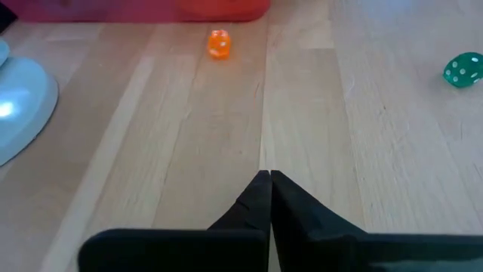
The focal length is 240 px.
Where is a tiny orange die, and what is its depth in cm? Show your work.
Position in the image: (219, 44)
Edge pixels: (219, 29), (219, 59)
Apparent size = 59 - 29 = 30 px
Physical size ~ 2.1 cm
Depth = focal length * physical size / apparent size = 240 * 2.1 / 30 = 16.8 cm
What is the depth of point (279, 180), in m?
0.092
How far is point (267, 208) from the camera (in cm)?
7.0
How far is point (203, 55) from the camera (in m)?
0.189
